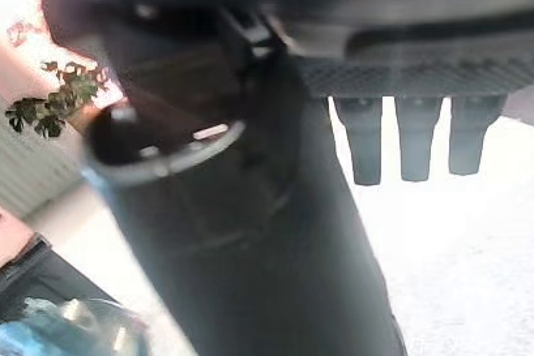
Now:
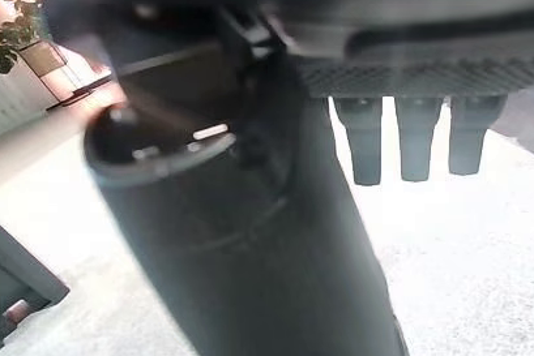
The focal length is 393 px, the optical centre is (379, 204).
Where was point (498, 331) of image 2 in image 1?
out of view
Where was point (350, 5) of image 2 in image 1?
on the gripper
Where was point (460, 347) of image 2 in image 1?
[530, 338]
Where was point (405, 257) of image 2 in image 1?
[460, 258]
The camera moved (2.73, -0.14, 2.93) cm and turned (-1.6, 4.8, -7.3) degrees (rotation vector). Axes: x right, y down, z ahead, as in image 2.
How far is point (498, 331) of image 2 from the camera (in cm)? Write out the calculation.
Same point in image 1: out of view, so can't triangulate
Depth by eye ≈ 50.3 cm
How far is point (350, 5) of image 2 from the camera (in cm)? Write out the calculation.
Same point in image 1: it moves with the camera, so can't triangulate
Depth by eye ≈ 5.0 cm
